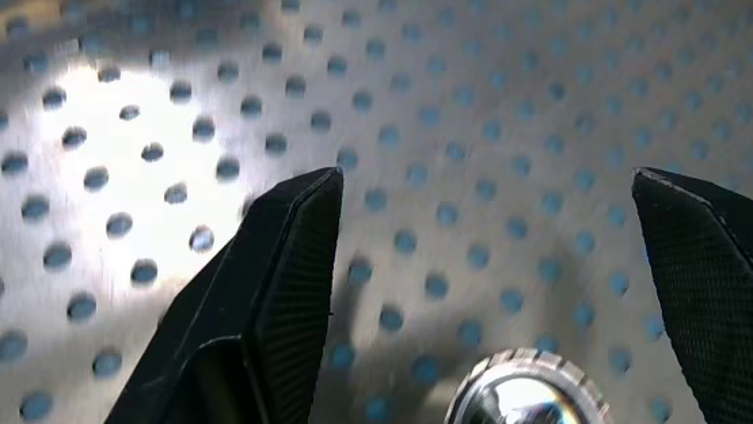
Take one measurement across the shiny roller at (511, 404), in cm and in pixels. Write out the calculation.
Actual size ≈ 4.0 cm
Edges: (449, 404), (608, 404)
Size in pixels = 608 − 449 = 159 px
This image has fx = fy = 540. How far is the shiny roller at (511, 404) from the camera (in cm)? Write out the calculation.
Distance from the camera = focal length × actual size / size in pixels = 540 × 4.0 / 159 = 13.6 cm
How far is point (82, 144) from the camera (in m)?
0.15
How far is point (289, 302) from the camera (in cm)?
7.0
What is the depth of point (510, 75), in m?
0.20
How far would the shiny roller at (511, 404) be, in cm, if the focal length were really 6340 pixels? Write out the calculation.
Distance from the camera = focal length × actual size / size in pixels = 6340 × 4.0 / 159 = 159.5 cm
